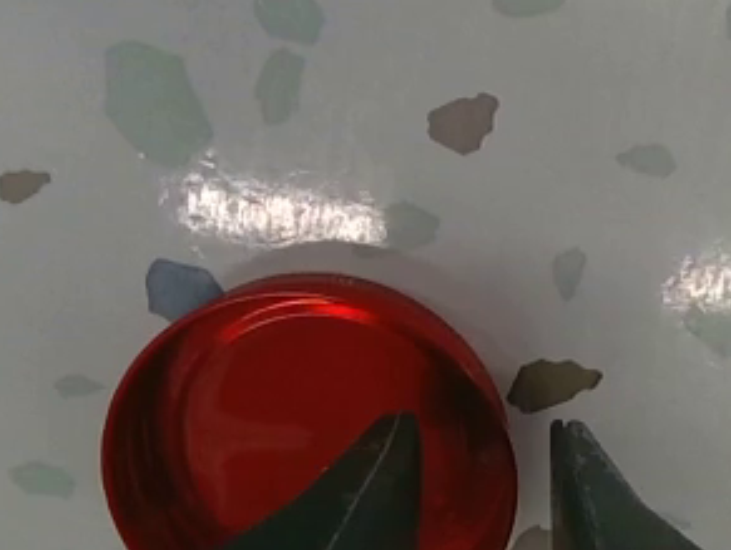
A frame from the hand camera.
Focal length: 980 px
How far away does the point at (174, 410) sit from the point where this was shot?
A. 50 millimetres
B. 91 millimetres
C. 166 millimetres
C.
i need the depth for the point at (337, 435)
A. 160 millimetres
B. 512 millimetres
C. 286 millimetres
A.
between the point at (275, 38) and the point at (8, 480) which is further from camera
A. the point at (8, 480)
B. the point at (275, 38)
A.
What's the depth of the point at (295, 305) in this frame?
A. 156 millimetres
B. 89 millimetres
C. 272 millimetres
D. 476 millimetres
A.
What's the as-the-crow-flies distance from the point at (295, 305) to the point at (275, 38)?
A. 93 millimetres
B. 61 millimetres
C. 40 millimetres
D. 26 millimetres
C.
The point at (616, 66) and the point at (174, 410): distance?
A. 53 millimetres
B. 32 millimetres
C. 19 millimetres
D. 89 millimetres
D.
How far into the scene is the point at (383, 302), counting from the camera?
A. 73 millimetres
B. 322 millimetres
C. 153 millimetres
C.
